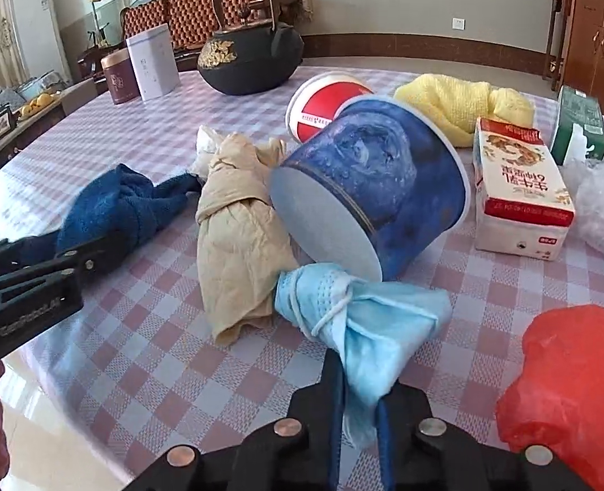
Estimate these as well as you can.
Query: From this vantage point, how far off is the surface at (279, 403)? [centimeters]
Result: 13.0
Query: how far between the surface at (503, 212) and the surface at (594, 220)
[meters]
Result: 0.057
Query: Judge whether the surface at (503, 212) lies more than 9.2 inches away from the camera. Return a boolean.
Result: False
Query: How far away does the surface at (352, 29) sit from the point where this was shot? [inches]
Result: 86.0
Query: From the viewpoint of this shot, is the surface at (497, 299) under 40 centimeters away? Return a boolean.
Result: True
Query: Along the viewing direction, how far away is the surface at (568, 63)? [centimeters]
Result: 135.7
